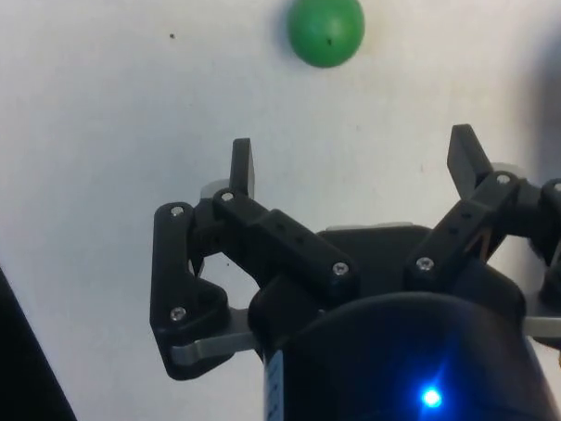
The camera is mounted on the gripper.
Point x=140, y=233 vs point x=489, y=24: is the first one farther from the camera?
Answer:
Yes
Point x=317, y=12 vs point x=147, y=122: is the first one farther from the camera?
Answer:
No
Point x=421, y=138 vs point x=154, y=389: is the first one farther from the camera?
Answer:
No
What's the distance to point x=390, y=201 from the camera position, in cm? Leave out the unit.
Answer:
41.4
Not the pixel distance, the real one: how far is point x=140, y=233 from point x=390, y=201, in cm? Leave out the unit.
Answer:
19.1
